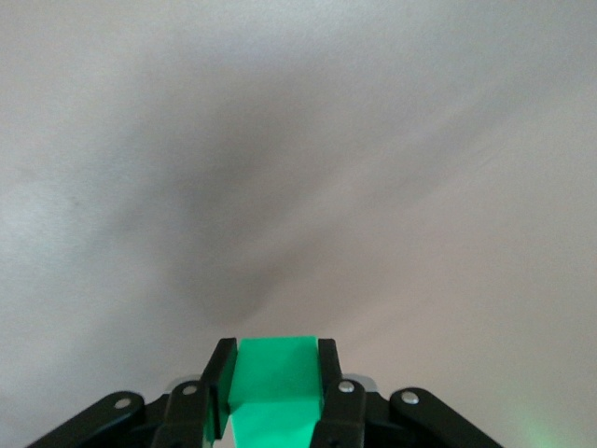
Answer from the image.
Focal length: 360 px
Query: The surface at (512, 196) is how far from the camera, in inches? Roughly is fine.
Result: 11
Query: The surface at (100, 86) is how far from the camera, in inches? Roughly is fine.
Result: 8
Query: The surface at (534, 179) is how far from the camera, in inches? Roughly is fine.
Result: 10
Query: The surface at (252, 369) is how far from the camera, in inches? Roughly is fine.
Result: 6
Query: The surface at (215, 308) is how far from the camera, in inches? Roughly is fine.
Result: 12
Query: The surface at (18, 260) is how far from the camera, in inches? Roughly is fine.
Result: 10
